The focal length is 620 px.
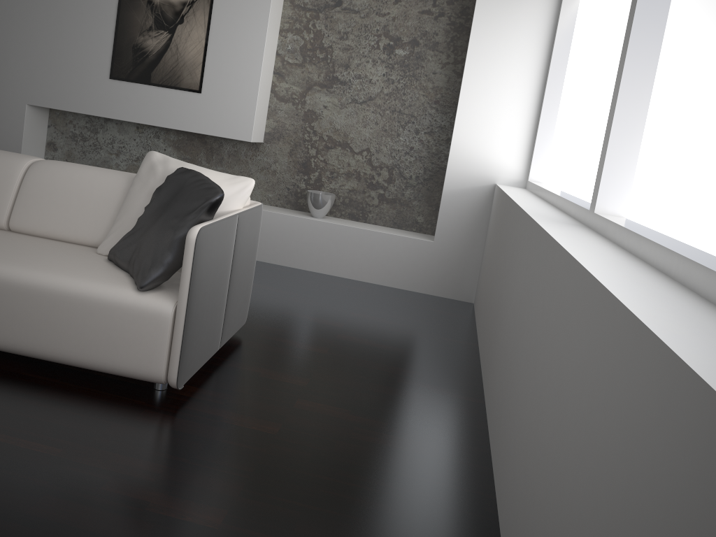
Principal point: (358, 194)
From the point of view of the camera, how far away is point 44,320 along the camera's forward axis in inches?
88.5

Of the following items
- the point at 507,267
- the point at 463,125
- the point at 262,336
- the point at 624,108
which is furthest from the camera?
the point at 463,125

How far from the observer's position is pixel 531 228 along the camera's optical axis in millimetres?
2239

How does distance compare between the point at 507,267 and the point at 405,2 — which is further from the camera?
the point at 405,2

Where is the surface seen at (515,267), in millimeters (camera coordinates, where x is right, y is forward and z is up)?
(637, 2489, -294)

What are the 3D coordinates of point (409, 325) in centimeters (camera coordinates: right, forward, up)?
(30, 364, -77)

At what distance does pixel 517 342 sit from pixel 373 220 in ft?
8.85

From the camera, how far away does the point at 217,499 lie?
5.70 feet

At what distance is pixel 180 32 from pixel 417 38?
1765mm

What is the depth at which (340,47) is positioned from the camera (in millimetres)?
4687

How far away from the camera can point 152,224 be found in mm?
2471

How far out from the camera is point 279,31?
4751mm

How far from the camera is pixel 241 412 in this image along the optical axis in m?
2.26

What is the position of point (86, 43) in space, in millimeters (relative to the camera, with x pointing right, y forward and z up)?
(-2078, 4710, 1160)

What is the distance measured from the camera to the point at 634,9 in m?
2.15

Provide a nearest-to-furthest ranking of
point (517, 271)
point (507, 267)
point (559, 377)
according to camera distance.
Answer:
point (559, 377) → point (517, 271) → point (507, 267)

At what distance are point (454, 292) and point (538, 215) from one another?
208cm

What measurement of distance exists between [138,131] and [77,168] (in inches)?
85.1

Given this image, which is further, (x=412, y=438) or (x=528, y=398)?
(x=412, y=438)

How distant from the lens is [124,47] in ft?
15.3

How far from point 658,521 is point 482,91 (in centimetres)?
373

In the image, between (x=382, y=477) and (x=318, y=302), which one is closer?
(x=382, y=477)

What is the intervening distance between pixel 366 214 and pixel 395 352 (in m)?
1.75
